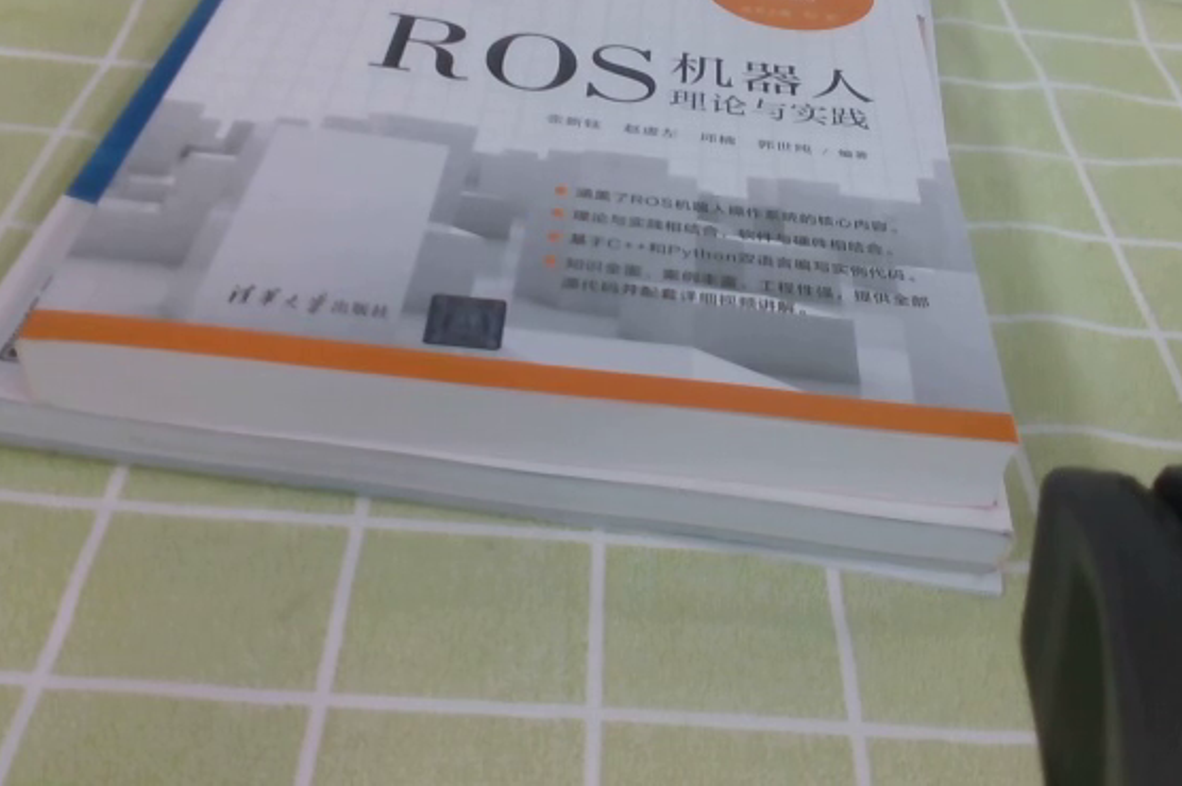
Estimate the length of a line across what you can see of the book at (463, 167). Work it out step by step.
True size ~ 20.1 cm
Opposite edges: (119, 116), (969, 243)
Size in pixels = sqrt((969 - 119)**2 + (243 - 116)**2) = 859 px
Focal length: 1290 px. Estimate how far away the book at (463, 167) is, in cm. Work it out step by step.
Depth = focal length * true size / size in pixels = 1290 * 20.1 / 859 = 30.2 cm
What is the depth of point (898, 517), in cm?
24.4
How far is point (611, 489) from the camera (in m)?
0.250
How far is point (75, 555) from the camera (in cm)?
24.8
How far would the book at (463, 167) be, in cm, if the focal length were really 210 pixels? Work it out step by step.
Depth = focal length * true size / size in pixels = 210 * 20.1 / 859 = 4.9 cm
